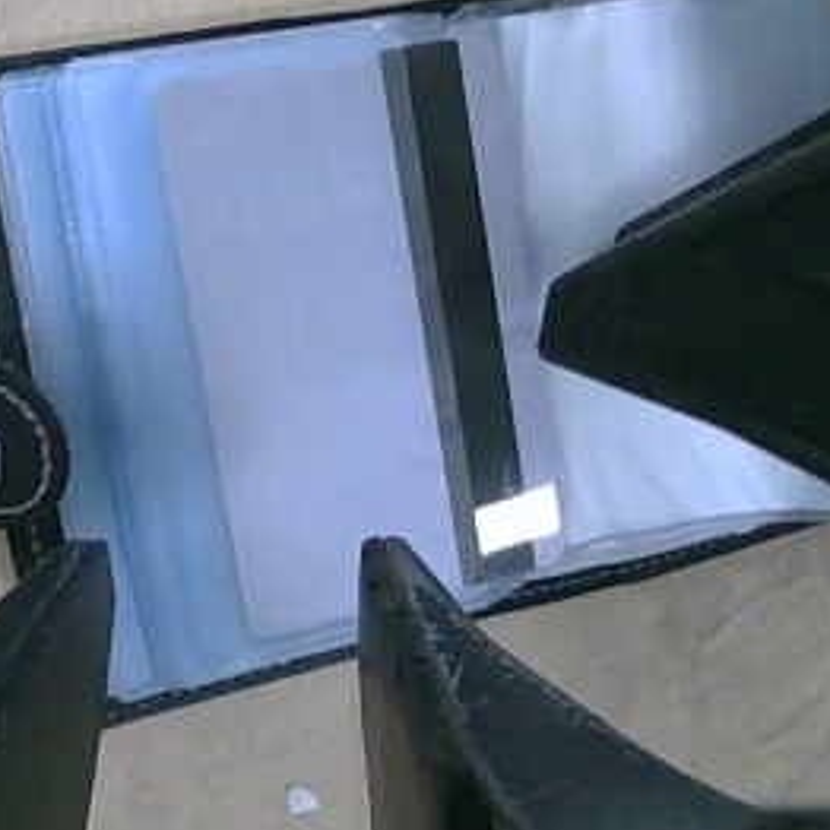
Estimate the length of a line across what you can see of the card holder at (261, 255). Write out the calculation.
Actual size ≈ 8.8 cm
Edges: (370, 16), (448, 571)
Size in the image = √((448 - 370)² + (571 - 16)²) = 560 px
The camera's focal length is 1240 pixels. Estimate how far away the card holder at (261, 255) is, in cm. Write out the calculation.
Depth = focal length · actual size / size in the image = 1240 · 8.8 / 560 = 19.5 cm
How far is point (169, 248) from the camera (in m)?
0.181
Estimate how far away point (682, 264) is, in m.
0.159
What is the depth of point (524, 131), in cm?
19.8
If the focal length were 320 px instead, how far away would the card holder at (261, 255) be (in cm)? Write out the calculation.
Depth = focal length · actual size / size in the image = 320 · 8.8 / 560 = 5.0 cm
